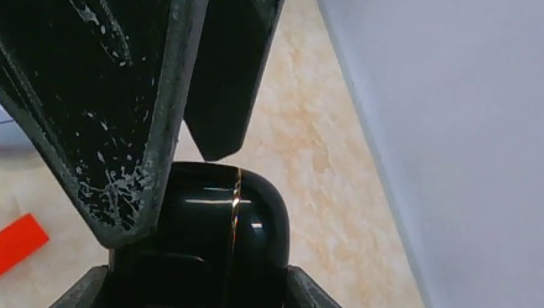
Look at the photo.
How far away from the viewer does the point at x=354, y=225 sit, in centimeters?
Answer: 57.8 cm
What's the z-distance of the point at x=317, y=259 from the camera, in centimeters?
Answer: 53.3 cm
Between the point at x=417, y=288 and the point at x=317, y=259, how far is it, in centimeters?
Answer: 14.6 cm
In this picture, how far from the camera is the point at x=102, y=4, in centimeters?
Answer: 8.8 cm
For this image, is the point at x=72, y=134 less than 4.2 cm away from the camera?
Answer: no
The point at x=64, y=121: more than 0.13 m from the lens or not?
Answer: no
